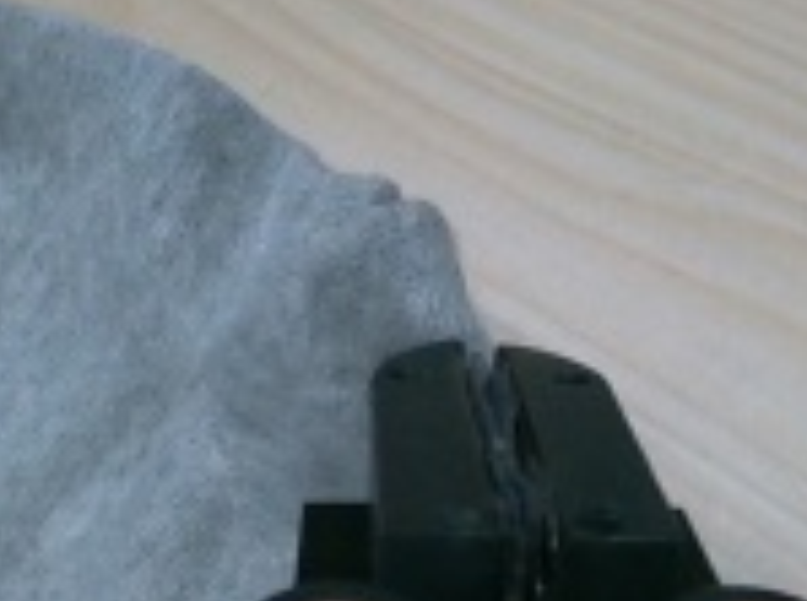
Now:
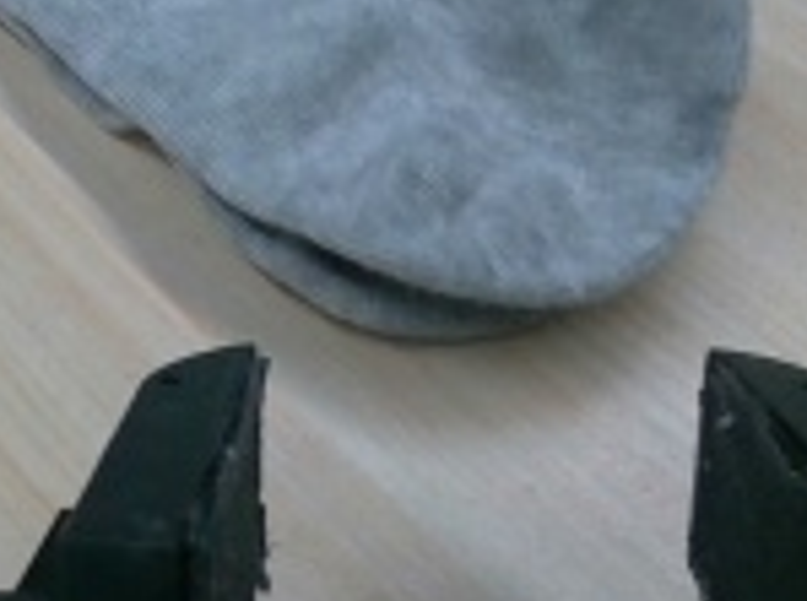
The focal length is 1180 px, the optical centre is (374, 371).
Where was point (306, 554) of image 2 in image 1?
out of view
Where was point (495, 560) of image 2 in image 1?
out of view
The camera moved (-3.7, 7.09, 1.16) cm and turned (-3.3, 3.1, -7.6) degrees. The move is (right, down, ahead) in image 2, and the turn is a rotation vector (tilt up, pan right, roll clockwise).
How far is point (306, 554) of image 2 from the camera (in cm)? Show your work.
Same point in image 1: out of view, so can't triangulate
Estimated depth ≈ 13.3 cm
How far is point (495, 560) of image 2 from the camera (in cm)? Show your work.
Same point in image 1: out of view, so can't triangulate
Estimated depth ≈ 13.3 cm
